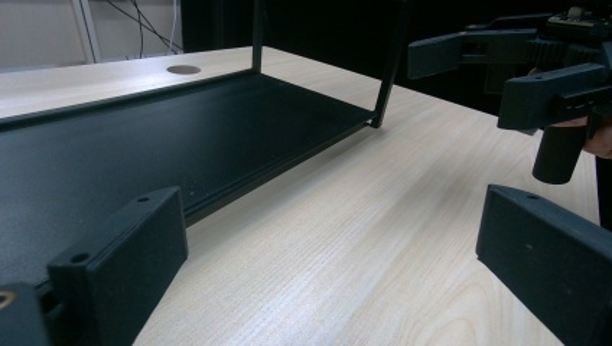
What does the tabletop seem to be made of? It seems to be made of wood or a wood-look laminate with a pale grain.
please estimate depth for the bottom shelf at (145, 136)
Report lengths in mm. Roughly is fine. 261 mm
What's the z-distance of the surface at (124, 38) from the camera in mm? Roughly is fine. 1505 mm
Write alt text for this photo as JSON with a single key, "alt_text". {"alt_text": "A black rack on a pale wood-grain table, seen between two dark gripper fingers, with another gripper at the right."}
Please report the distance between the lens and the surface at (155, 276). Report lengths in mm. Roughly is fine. 71 mm
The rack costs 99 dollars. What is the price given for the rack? The price given for the rack is 99 dollars.
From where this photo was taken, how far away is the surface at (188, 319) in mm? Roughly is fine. 145 mm
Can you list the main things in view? There is a black shelf or rack on a light table, black gripper fingers in the foreground, another black gripper at the right with part of a hand beside it, and some cables in the background.
